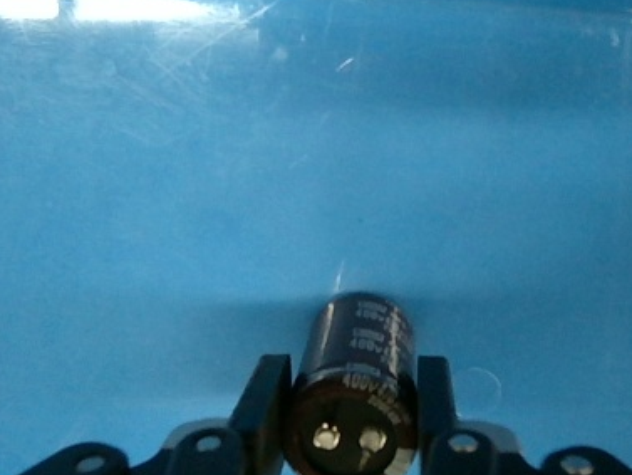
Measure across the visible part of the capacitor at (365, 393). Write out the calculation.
True span ≈ 2.7 cm
Opposite edges: (292, 393), (416, 393)
Span in pixels = 416 − 292 = 124 px
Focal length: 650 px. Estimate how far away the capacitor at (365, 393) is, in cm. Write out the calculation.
Distance = focal length × true span ÷ span in pixels = 650 × 2.7 ÷ 124 = 14.2 cm
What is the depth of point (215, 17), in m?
0.17
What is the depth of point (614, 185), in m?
0.17
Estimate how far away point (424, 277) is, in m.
0.18
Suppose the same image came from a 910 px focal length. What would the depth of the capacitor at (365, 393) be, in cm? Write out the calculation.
Distance = focal length × true span ÷ span in pixels = 910 × 2.7 ÷ 124 = 19.8 cm
